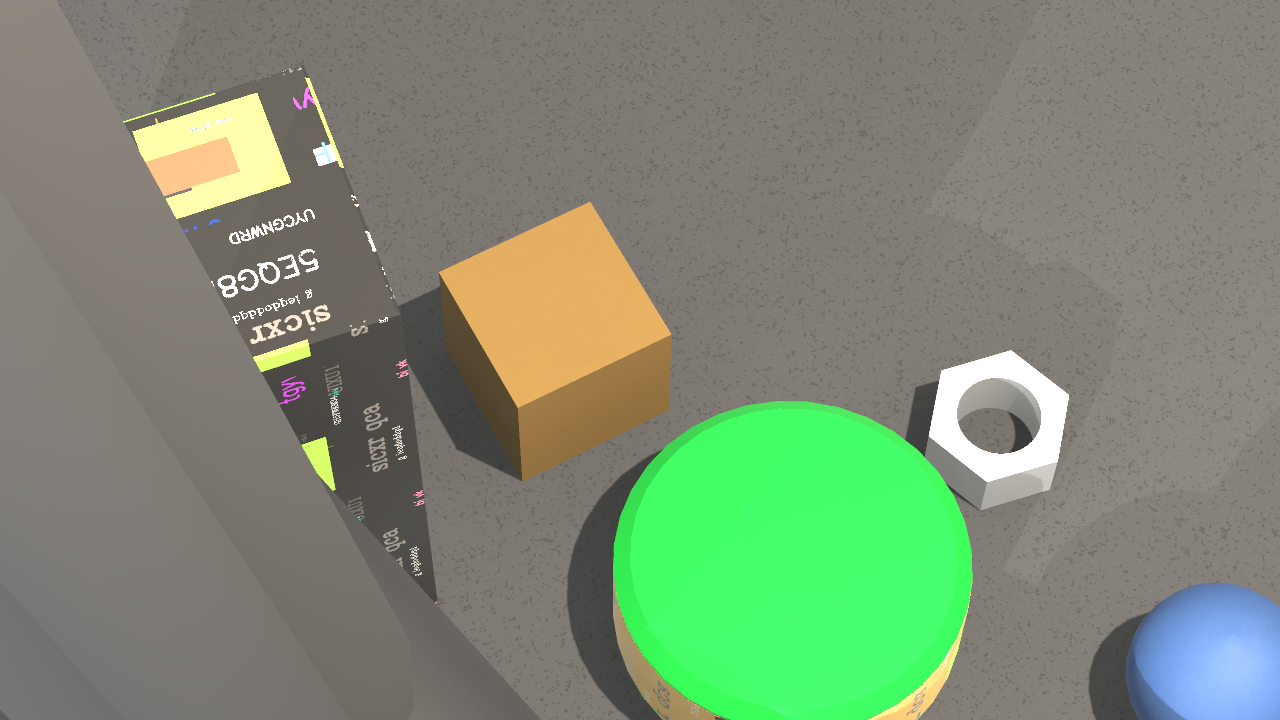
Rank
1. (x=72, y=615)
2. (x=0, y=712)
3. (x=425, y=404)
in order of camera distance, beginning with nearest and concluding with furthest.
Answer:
(x=72, y=615), (x=0, y=712), (x=425, y=404)

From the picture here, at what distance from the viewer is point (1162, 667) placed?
75.5cm

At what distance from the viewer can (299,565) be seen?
1.698 ft

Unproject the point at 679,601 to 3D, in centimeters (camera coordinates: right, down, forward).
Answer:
(0.9, 5.6, 76.2)

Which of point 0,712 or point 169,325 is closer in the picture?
point 169,325

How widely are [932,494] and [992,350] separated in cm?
7.0

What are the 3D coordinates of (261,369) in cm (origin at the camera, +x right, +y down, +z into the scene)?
(-7.6, 0.2, 65.1)

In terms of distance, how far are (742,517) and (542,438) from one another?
0.06 metres

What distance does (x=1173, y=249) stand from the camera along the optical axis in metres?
0.84

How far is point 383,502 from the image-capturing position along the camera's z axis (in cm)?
72.6

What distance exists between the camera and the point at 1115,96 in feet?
2.84

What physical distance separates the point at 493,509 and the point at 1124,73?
209 millimetres

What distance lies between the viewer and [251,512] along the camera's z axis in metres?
0.49

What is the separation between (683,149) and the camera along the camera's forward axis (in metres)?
0.86

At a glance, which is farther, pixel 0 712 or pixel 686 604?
pixel 686 604

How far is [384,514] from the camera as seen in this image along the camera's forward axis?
73.1cm

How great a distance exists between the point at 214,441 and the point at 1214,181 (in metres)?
0.45
